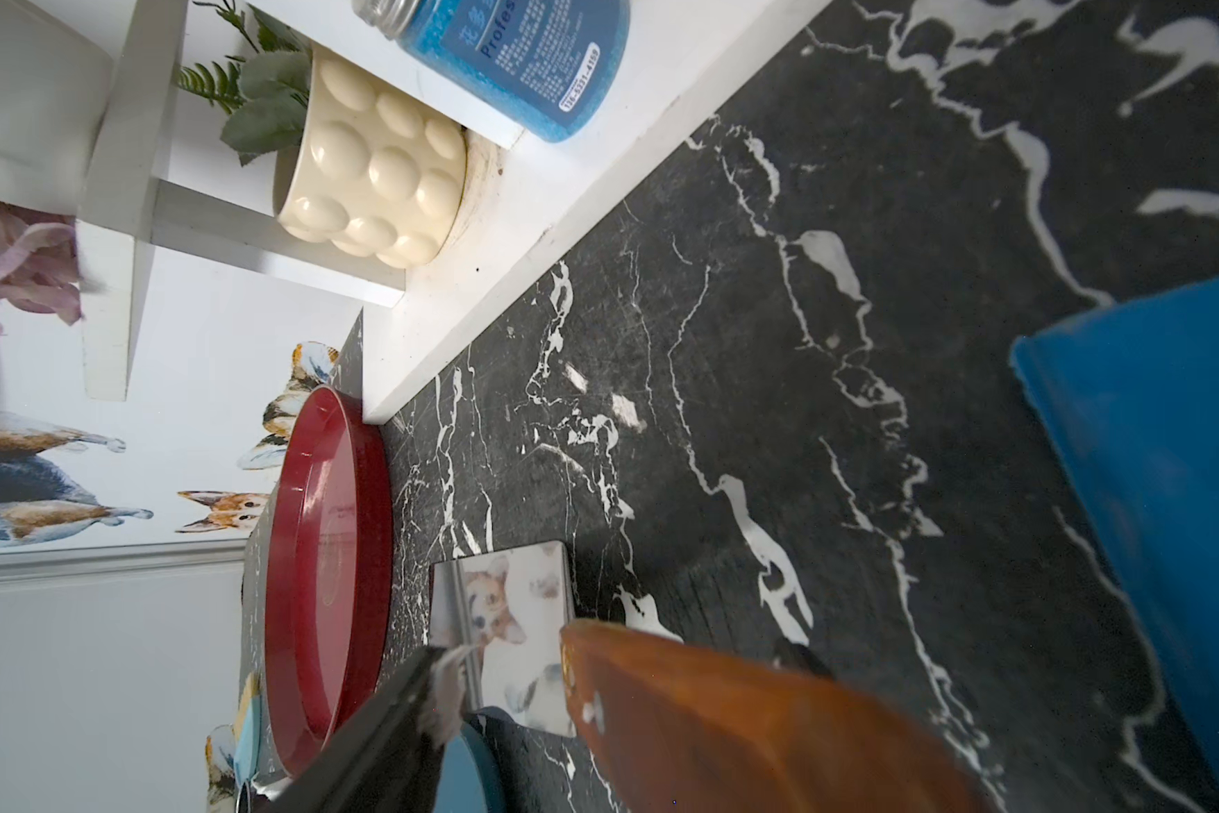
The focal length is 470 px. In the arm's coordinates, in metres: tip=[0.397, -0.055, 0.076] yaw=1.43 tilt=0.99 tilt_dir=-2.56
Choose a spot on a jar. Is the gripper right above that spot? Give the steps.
Jar: at (527, 42)
Where the gripper would land: (764, 619)
Offset right in the image ≈ -0.047 m
Offset up in the image ≈ 0.183 m
Image right, in the arm's axes = (cos(yaw), sin(yaw)) = (cos(1.43), sin(1.43)) = (0.140, 0.990)
Image up, in the arm's axes = (-sin(yaw), cos(yaw)) = (-0.990, 0.140)
Move = offset right × image right + offset up × image up = -0.047 × (0.140, 0.990) + 0.183 × (-0.990, 0.140) = (-0.188, -0.021) m
Goal = tip + move = (0.397, -0.055) + (-0.188, -0.021) = (0.209, -0.076) m
Length of the move = √((-0.188)² + (-0.021)²) = 0.189 m
Lined up (within 0.02 m)? 0.189 ≥ 0.02, so no
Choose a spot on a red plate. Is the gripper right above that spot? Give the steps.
Red plate: at (328, 565)
Where the gripper would land: (764, 619)
Offset right in the image ≈ -0.442 m
Offset up in the image ≈ -0.019 m (as if seen from straight overhead; perspective puts the point's pixel above the landing spot)
Image right, in the arm's axes = (cos(yaw), sin(yaw)) = (cos(1.43), sin(1.43)) = (0.140, 0.990)
Image up, in the arm's axes = (-sin(yaw), cos(yaw)) = (-0.990, 0.140)
Move = offset right × image right + offset up × image up = -0.442 × (0.140, 0.990) + (-0.019) × (-0.990, 0.140) = (-0.043, -0.440) m
Goal = tip + move = (0.397, -0.055) + (-0.043, -0.440) = (0.354, -0.495) m
Length of the move = √((-0.043)² + (-0.440)²) = 0.442 m
Lined up (within 0.02 m)? 0.442 ≥ 0.02, so no
